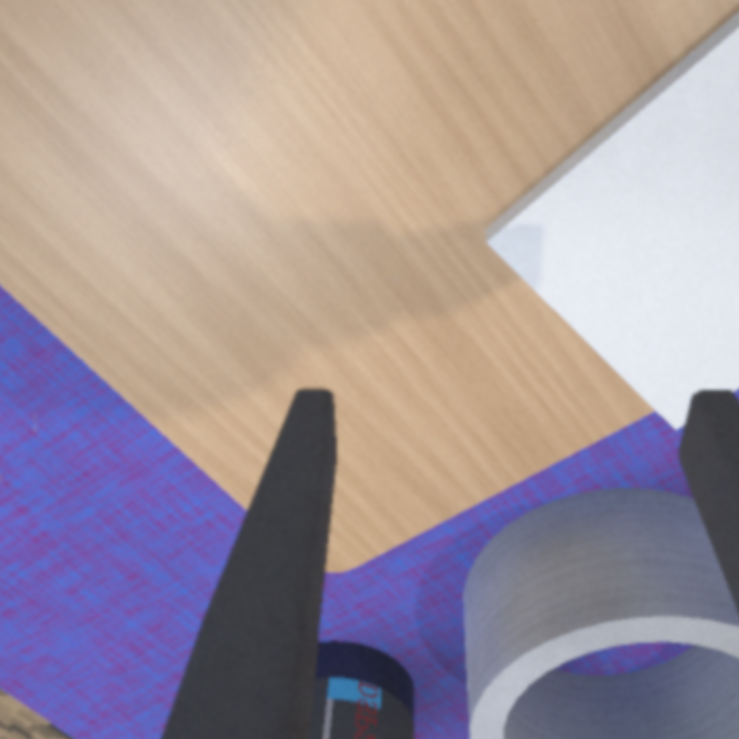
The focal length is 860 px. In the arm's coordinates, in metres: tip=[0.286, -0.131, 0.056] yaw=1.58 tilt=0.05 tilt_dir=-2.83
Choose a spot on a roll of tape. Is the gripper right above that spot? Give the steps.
Roll of tape: pixel (620, 723)
Going straight down, the gripper lands at: (483, 234)
Gap right in the picture ~ 0.051 m
Gap up in the picture ~ -0.166 m
Picture right, in the arm's axes = (cos(yaw), sin(yaw)) = (cos(1.58), sin(1.58)) = (-0.009, 1.000)
Picture up, in the arm's axes = (-sin(yaw), cos(yaw)) = (-1.000, -0.009)
Move = gap right * picture right + gap up * picture up = 0.051 * (-0.009, 1.000) + (-0.166) * (-1.000, -0.009) = (0.166, 0.052) m
Goal = tip + move = (0.286, -0.131) + (0.166, 0.052) = (0.452, -0.079) m
Length of the move = sqrt(0.166**2 + 0.052**2) = 0.174 m
Lined up (within 0.02 m)? 0.174 >= 0.02, so no
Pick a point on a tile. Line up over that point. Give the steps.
Tile: pixel (717, 219)
Going straight down, the gripper lands at: (483, 234)
Gap right in the picture ~ 0.052 m
Gap up in the picture ~ 0.007 m
Picture right, in the arm's axes = (cos(yaw), sin(yaw)) = (cos(1.58), sin(1.58)) = (-0.009, 1.000)
Picture up, in the arm's axes = (-sin(yaw), cos(yaw)) = (-1.000, -0.009)
Move = gap right * picture right + gap up * picture up = 0.052 * (-0.009, 1.000) + 0.007 * (-1.000, -0.009) = (-0.007, 0.052) m
Goal = tip + move = (0.286, -0.131) + (-0.007, 0.052) = (0.279, -0.079) m
Length of the move = sqrt((-0.007)**2 + 0.052**2) = 0.052 m
Already lined up (within 0.02 m)? 0.052 >= 0.02, so no
